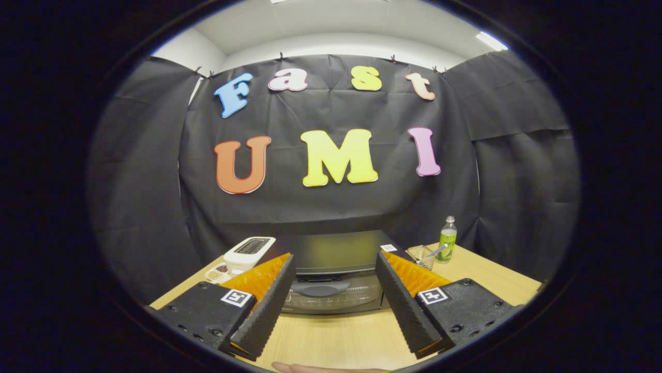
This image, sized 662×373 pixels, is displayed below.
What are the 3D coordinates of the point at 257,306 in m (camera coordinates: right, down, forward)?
(-0.041, 0.068, 0.062)

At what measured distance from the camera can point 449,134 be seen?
0.85 m

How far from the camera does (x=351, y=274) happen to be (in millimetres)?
249

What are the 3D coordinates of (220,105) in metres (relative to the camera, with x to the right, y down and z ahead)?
(-0.698, -0.605, 0.713)

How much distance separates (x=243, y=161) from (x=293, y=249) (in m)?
0.58

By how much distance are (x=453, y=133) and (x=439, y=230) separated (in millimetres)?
710

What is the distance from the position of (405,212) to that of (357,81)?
3.127 ft

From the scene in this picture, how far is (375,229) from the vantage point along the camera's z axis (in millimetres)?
735

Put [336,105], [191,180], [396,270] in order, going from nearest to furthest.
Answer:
[396,270] → [191,180] → [336,105]

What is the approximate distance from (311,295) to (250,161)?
2.318 ft

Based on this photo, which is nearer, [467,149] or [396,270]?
[396,270]

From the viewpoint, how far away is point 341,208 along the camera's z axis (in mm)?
725

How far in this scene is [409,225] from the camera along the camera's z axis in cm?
76.7

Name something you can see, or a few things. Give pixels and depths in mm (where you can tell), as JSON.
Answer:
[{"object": "curved handle", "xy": [320, 287], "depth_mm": 231}, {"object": "green bottle", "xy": [447, 239], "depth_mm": 450}, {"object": "clear glass", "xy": [424, 256]}, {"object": "white toaster", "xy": [250, 252], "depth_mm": 398}, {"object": "wooden table", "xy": [351, 336]}, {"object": "small plate", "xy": [218, 272], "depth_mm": 426}]

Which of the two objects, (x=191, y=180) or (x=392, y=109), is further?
(x=392, y=109)

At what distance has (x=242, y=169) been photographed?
702 mm

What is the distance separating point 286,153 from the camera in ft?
2.44

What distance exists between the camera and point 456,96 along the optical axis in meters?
0.85
